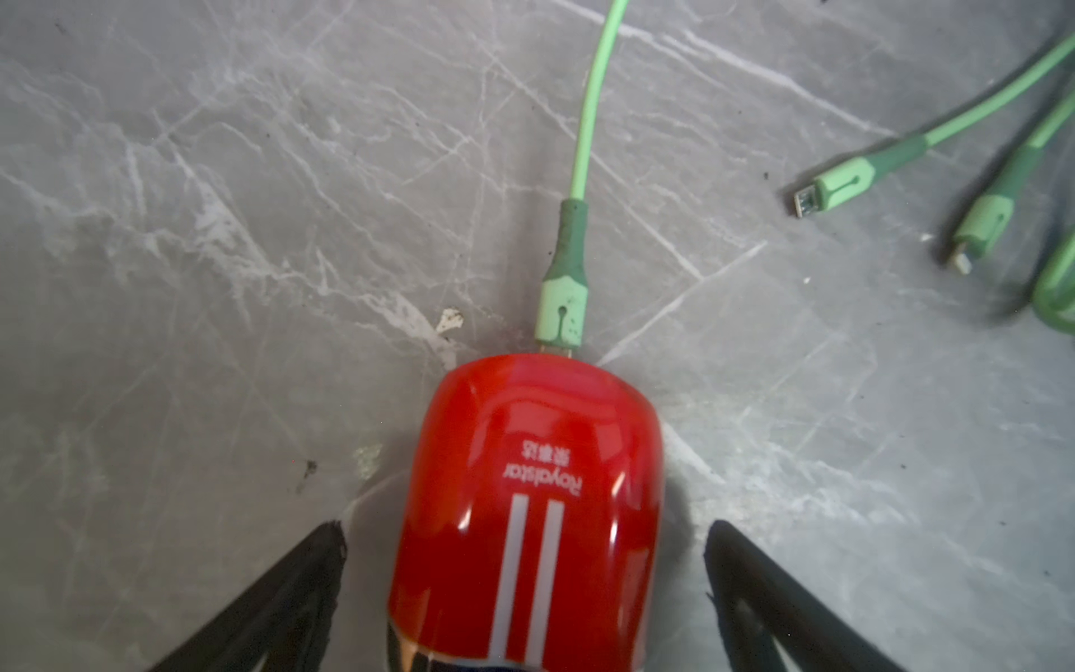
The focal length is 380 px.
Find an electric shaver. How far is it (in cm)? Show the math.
Location: (534, 465)
Endpoints: (406, 505), (657, 535)
Size in the image = √((657 - 406)² + (535 - 505)²) = 253 px
Physical size ≈ 5.2 cm
Depth = focal length · physical size / size in the image = 380 · 5.2 / 253 = 7.8 cm
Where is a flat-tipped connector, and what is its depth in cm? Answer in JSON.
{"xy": [832, 186], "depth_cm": 10.1}
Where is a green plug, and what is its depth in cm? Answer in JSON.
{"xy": [560, 308], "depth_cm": 9.9}
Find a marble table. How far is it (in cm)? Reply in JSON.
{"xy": [233, 204], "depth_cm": 10.5}
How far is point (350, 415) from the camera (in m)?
0.103
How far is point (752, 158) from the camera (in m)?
0.107
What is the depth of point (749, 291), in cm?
10.5
